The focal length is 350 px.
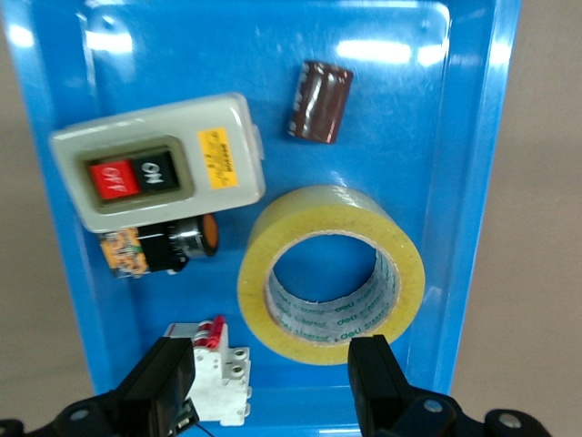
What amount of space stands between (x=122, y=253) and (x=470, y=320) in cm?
26.4

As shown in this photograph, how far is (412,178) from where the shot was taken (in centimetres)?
24.0

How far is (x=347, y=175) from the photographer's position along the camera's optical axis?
0.237 m

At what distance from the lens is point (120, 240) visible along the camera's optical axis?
0.215m

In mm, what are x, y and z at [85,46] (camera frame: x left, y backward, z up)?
(121, -203, 102)

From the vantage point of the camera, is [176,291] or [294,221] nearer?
[294,221]

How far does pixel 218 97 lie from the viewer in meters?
0.176

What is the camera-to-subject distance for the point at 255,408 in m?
0.280

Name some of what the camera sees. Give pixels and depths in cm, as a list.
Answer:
- tape [319, 211]: 19.5 cm
- dark brown cylinder [321, 99]: 19.8 cm
- blue tray [137, 54]: 20.7 cm
- white breaker [218, 382]: 24.7 cm

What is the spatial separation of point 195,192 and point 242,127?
4.2cm

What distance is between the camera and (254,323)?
0.217 meters

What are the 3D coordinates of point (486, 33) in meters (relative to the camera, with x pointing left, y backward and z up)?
(-0.104, -0.189, 0.102)

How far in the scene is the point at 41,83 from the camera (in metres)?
0.184

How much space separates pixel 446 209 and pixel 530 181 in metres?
0.069

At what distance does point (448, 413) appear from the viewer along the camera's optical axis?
91mm

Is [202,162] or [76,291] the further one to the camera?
[76,291]

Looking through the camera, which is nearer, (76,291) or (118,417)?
(118,417)

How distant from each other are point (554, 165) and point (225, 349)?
0.269 metres
